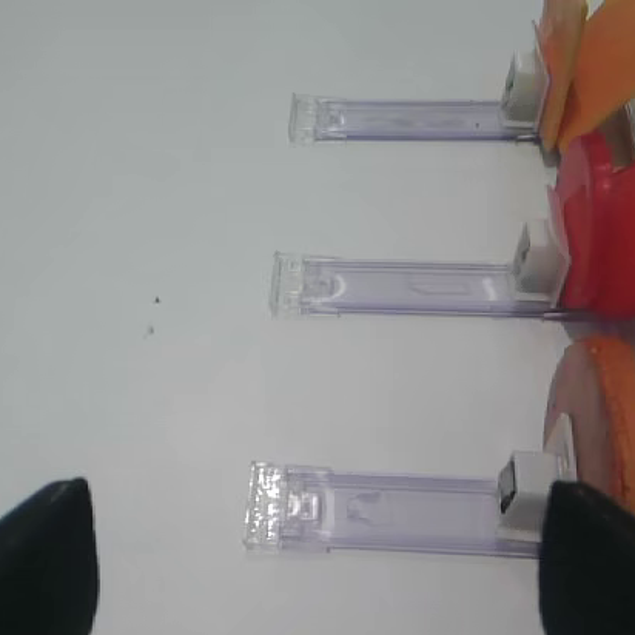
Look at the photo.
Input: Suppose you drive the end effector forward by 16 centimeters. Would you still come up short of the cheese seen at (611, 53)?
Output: yes
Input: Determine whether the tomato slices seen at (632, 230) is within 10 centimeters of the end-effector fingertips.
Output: no
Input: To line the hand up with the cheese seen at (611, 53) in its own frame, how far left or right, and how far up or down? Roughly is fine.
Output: 0.16 meters to the right, then 0.06 meters up
